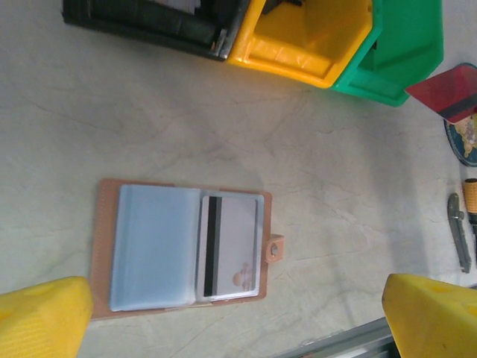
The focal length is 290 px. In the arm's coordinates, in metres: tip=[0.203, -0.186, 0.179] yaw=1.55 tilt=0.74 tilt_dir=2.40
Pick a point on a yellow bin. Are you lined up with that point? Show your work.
Yellow bin: pixel (307, 42)
Spot straight below the gripper: (134, 240)
Offset right in the picture ≈ 0.178 m
Offset up in the picture ≈ 0.201 m
Picture right, in the arm's axes = (cos(yaw), sin(yaw)) = (cos(1.55), sin(1.55)) = (0.021, 1.000)
Picture up, in the arm's axes = (-sin(yaw), cos(yaw)) = (-1.000, 0.021)
Move = offset right × picture right + offset up × picture up = 0.178 × (0.021, 1.000) + 0.201 × (-1.000, 0.021) = (-0.197, 0.182) m
Goal = tip + move = (0.203, -0.186) + (-0.197, 0.182) = (0.006, -0.004) m
Distance to move = √((-0.197)² + 0.182²) = 0.268 m
Lined up (within 0.02 m)? 0.268 ≥ 0.02, so no
